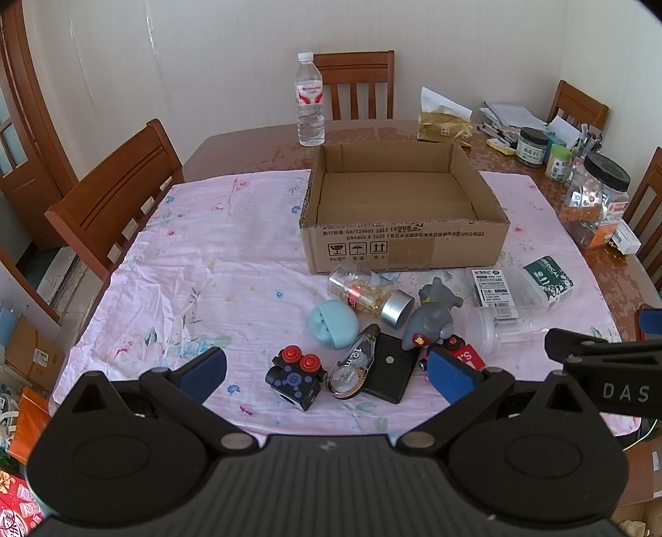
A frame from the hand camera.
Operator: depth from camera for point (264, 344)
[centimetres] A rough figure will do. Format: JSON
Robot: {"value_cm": 33}
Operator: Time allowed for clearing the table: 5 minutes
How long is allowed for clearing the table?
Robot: The time allowed is 5 minutes.
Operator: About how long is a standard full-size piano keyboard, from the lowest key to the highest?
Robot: It is about 1.2 metres, or roughly 4 feet, long.
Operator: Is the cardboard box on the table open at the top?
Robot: Yes, it's open.
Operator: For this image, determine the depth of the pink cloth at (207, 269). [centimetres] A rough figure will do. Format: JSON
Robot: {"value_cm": 41}
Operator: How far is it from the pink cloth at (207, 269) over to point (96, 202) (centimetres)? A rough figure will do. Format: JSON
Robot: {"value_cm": 33}
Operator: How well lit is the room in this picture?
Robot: Bright, even indoor light.
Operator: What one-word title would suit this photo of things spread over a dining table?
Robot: Clutter
